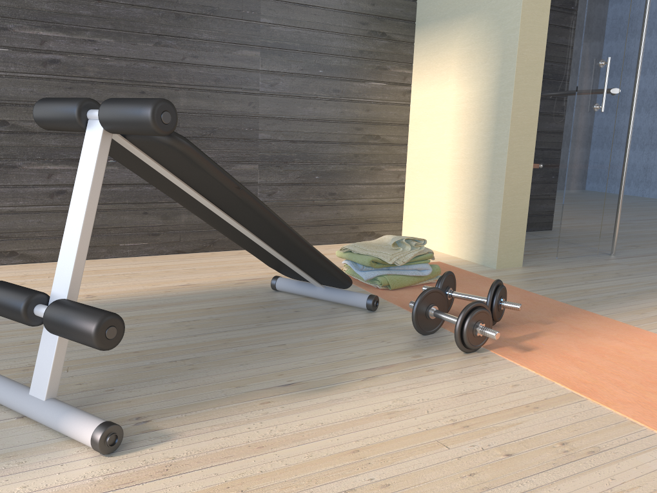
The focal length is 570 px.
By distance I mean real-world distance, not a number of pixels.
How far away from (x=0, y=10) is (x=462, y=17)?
2330mm

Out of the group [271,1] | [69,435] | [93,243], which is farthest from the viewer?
[271,1]

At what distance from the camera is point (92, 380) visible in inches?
61.6

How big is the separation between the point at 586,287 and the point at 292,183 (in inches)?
66.7

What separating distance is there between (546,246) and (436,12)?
1670mm

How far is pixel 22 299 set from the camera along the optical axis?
1311 mm

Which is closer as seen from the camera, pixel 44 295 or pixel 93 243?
pixel 44 295

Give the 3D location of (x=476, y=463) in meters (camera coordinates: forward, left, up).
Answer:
(1.24, -0.32, -0.47)

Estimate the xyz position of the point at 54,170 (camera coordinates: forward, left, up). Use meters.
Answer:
(2.79, 1.33, 0.37)

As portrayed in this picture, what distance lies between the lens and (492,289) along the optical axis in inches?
81.3

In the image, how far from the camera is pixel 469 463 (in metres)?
1.24

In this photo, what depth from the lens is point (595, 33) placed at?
3.16 meters

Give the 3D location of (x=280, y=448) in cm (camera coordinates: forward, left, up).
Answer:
(127, 11, -45)

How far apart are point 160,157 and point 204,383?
62cm

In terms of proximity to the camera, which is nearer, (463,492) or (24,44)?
(463,492)

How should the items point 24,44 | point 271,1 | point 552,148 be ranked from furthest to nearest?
point 552,148 → point 271,1 → point 24,44

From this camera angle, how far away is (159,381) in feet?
5.18

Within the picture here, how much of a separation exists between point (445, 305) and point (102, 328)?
1.24 metres

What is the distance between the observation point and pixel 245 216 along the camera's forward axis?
1734mm

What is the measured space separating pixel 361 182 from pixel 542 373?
210cm

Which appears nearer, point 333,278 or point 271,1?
point 333,278

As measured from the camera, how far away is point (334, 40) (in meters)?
3.35

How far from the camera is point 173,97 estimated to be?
2.99 meters
